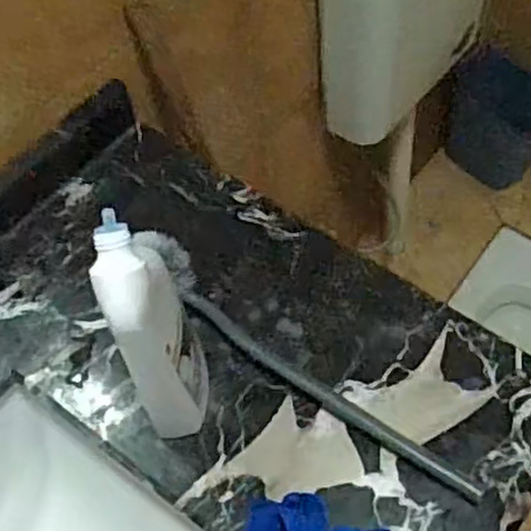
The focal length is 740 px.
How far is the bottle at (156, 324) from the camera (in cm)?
53.1
